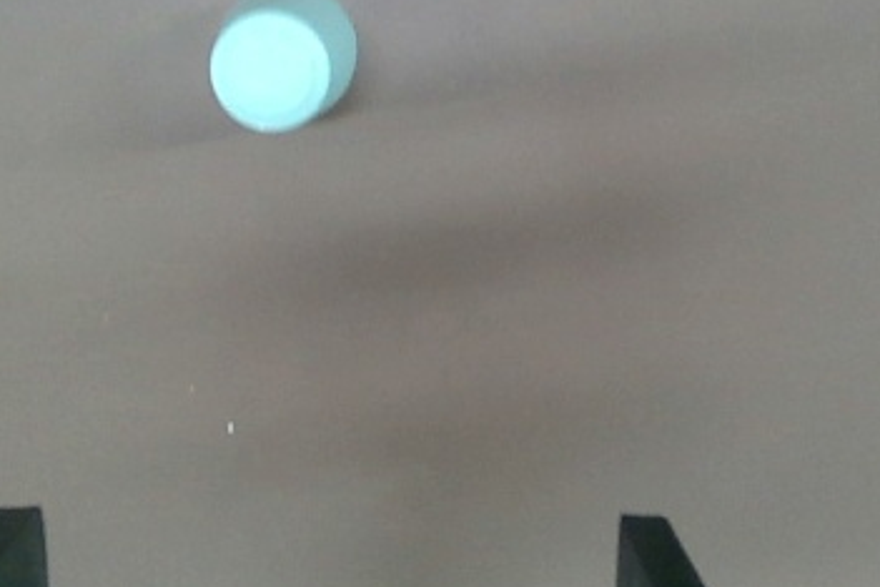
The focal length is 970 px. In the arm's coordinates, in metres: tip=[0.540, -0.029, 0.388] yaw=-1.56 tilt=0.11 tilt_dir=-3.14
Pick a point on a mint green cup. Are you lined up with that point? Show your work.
Mint green cup: at (279, 58)
Going straight down, the gripper lands at: (378, 134)
Error right in the picture ≈ -0.043 m
Error up in the picture ≈ 0.051 m
Picture right, in the arm's axes = (cos(yaw), sin(yaw)) = (cos(-1.56), sin(-1.56)) = (0.011, -1.000)
Picture up, in the arm's axes = (-sin(yaw), cos(yaw)) = (1.000, 0.011)
Move = error right · picture right + error up · picture up = -0.043 · (0.011, -1.000) + 0.051 · (1.000, 0.011) = (0.051, 0.044) m
Goal = tip + move = (0.540, -0.029) + (0.051, 0.044) = (0.591, 0.015) m
Distance to move = √(0.051² + 0.044²) = 0.067 m
Lined up (within 0.02 m)? 0.067 ≥ 0.02, so no
